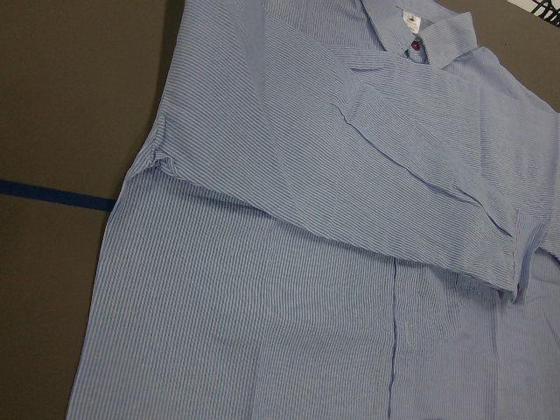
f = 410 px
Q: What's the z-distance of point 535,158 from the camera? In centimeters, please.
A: Roughly 53.0 cm
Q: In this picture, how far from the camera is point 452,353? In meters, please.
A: Roughly 0.409 m
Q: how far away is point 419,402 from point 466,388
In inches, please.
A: Roughly 2.5 in
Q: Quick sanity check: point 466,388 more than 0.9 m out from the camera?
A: No
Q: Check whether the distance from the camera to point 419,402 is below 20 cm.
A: No
